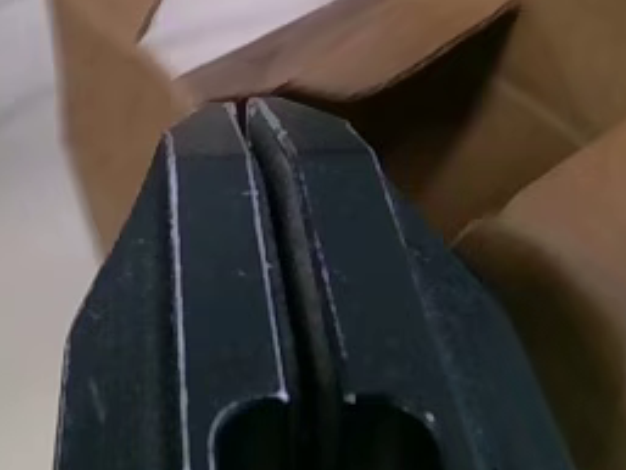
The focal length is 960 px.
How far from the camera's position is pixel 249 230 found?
7.0 centimetres

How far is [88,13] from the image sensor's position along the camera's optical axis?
122mm

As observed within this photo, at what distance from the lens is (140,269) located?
0.068 metres

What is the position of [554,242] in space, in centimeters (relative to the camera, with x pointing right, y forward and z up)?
(2.5, 10.5, 0.0)

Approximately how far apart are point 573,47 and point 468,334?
0.252 ft

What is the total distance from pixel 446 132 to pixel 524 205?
0.155 feet

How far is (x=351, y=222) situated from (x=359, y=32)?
7.1 centimetres

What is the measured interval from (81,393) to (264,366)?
0.012 meters

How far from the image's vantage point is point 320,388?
64 mm

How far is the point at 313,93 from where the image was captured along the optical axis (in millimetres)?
125

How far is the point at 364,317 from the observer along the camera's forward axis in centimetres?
6.6

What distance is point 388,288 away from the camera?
0.068 meters

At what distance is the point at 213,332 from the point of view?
0.206 feet

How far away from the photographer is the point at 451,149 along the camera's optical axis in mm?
154

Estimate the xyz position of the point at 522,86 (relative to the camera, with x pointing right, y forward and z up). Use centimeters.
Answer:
(3.0, 14.3, 2.2)

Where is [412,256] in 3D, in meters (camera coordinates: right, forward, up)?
(0.007, 0.071, -0.001)

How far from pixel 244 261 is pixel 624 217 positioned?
0.057 m
